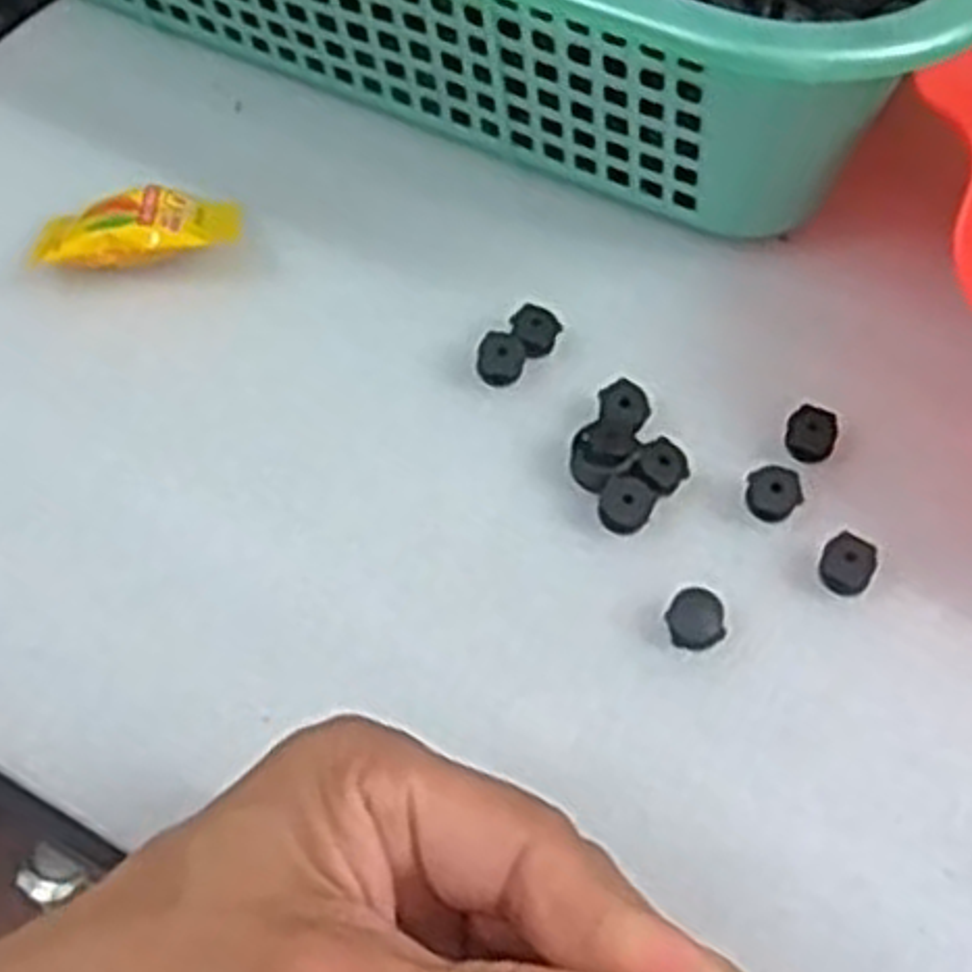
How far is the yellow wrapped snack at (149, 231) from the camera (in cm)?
40.5
